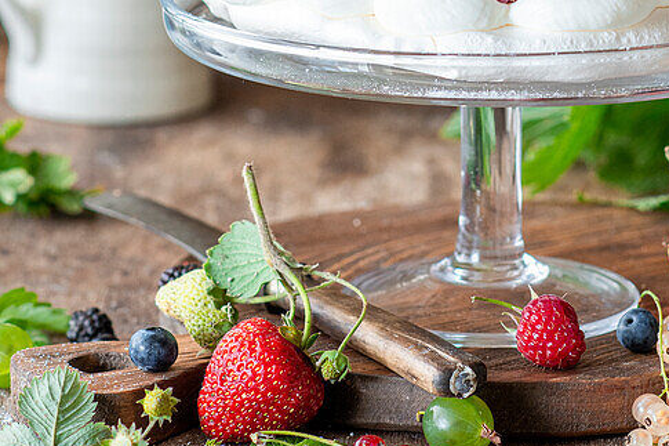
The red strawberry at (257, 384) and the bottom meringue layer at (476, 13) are 13.4 cm apart.
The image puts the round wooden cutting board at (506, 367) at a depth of 81.1 cm.
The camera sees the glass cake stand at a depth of 88.5 cm.
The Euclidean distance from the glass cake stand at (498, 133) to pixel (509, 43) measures 10.1 cm.
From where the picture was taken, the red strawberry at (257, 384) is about 77.6 cm away.
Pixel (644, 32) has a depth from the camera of 80.4 cm.
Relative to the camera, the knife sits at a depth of 82.8 cm.
